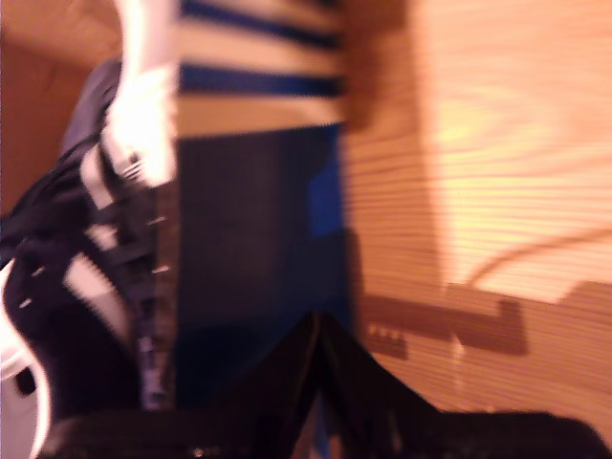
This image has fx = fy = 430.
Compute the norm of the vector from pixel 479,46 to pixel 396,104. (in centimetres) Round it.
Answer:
About 4 cm apart.
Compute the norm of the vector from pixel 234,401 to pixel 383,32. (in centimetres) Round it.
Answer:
About 21 cm apart.
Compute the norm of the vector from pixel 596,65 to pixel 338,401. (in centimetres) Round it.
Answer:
About 17 cm apart.
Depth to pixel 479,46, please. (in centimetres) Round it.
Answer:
Close to 20 cm.
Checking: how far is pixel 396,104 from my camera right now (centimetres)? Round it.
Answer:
Somewhere near 22 cm.
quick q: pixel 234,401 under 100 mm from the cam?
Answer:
yes
